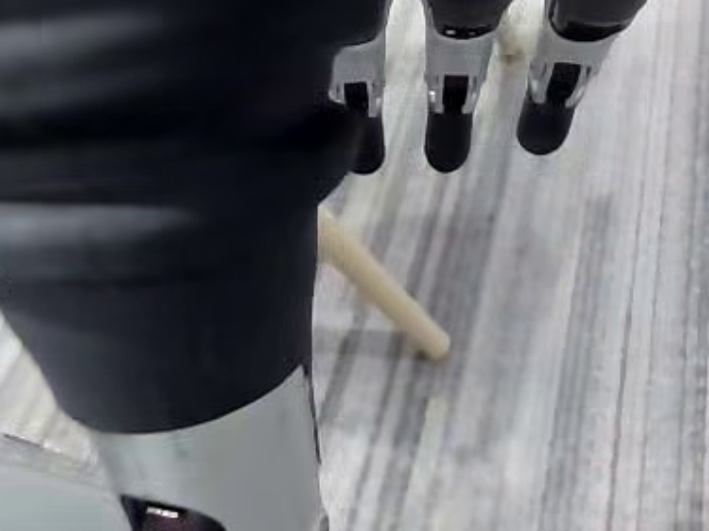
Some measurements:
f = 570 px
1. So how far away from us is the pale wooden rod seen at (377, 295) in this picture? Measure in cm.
42.6 centimeters
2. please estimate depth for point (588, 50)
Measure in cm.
13.0 centimeters
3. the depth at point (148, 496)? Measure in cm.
6.3 centimeters
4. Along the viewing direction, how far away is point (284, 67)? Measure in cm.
4.9 centimeters
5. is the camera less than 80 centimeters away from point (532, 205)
yep
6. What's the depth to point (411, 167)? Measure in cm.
59.5 centimeters
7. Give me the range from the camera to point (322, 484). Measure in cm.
43.4 centimeters
